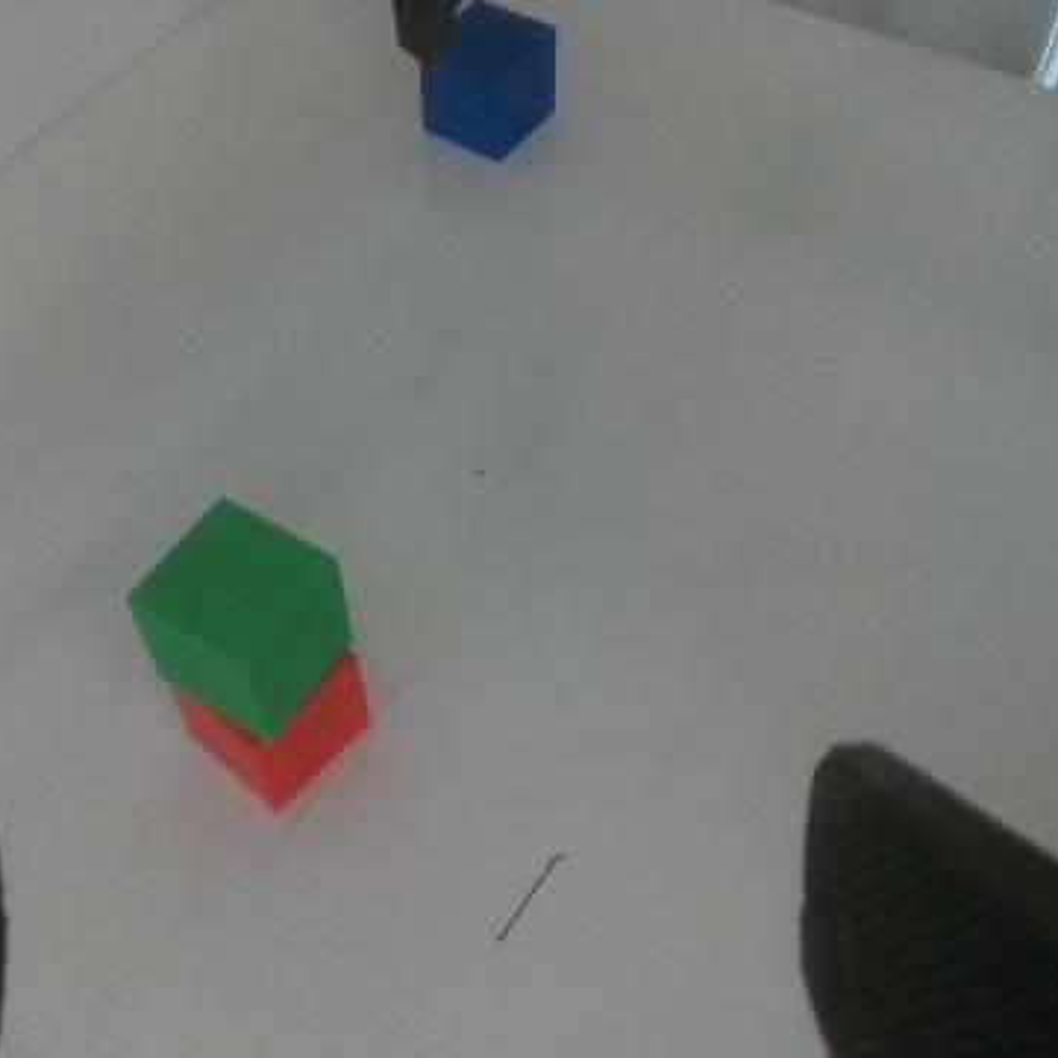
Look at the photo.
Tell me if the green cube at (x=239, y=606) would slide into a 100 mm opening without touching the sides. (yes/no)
Yes.
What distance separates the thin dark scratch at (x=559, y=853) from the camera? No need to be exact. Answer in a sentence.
The camera is 478 mm from the thin dark scratch at (x=559, y=853).
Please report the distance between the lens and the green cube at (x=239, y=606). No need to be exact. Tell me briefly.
420 mm, roughly.
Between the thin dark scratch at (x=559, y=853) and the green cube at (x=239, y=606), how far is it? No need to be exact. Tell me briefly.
Just about 154 mm.
